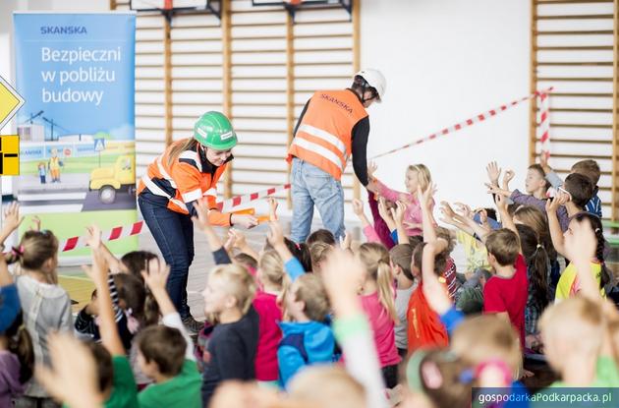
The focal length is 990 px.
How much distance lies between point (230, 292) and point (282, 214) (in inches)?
351

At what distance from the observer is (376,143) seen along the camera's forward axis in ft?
40.2

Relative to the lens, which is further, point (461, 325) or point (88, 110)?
point (88, 110)

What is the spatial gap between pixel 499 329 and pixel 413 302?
2.14 m

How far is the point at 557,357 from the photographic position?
2.90m

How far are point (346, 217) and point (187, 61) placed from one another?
10.9 feet

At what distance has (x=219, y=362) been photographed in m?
3.83

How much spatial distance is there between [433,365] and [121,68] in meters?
6.80

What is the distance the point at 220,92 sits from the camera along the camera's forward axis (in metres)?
13.6

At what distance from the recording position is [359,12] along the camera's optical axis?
40.2 ft

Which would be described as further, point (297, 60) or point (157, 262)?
point (297, 60)

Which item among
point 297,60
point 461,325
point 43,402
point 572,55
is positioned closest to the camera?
point 461,325

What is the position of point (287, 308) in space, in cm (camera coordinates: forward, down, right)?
(435, 46, -10)

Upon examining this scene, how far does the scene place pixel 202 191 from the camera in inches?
246

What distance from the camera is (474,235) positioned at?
653 cm

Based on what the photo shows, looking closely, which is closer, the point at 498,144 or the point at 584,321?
the point at 584,321

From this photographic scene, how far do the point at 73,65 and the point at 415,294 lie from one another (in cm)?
492

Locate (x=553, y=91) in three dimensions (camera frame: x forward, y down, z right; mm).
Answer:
(11055, -1253, 2732)

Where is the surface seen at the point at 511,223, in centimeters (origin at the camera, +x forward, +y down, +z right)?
(598, 12, 122)

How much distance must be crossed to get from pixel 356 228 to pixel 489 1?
120 inches

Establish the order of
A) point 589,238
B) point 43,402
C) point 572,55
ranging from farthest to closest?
point 572,55 → point 43,402 → point 589,238

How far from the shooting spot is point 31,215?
29.0ft

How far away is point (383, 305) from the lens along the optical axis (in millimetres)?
4703
